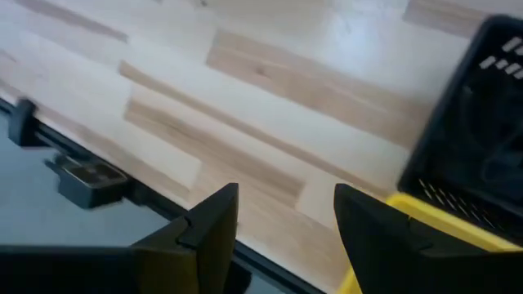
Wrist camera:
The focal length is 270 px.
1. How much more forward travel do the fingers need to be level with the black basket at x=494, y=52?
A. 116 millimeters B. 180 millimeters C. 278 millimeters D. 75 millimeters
D
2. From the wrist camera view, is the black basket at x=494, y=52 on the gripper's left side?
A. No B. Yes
A
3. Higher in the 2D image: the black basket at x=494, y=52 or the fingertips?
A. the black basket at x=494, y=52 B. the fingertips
A
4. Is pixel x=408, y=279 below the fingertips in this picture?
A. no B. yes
B
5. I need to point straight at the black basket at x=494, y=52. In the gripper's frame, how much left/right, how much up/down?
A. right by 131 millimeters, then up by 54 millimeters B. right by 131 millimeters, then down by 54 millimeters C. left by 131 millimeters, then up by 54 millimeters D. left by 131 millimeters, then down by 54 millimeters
A
